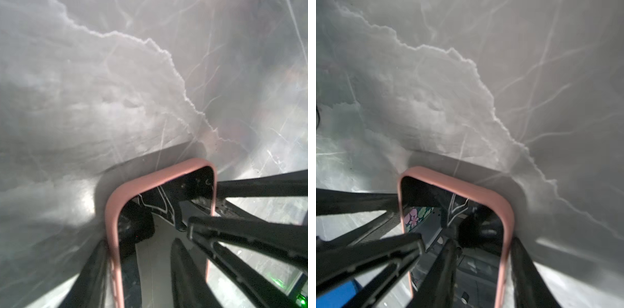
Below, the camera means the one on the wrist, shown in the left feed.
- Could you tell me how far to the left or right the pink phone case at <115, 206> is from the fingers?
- left: 1.1 cm
